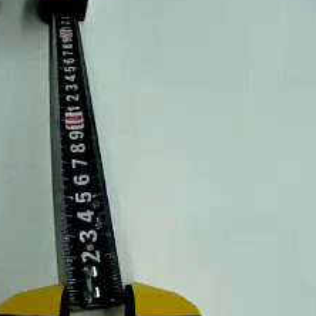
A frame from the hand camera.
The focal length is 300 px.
depth to the point at 151,86 ... 0.211 meters
shallower of the case at 71,2 and the blade at 74,172 ... The blade
distance camera to the point at 288,160 ... 0.193 meters
sensor-to-point at 265,43 distance ... 0.279 meters
sensor-to-point at 271,237 distance ... 0.158 meters
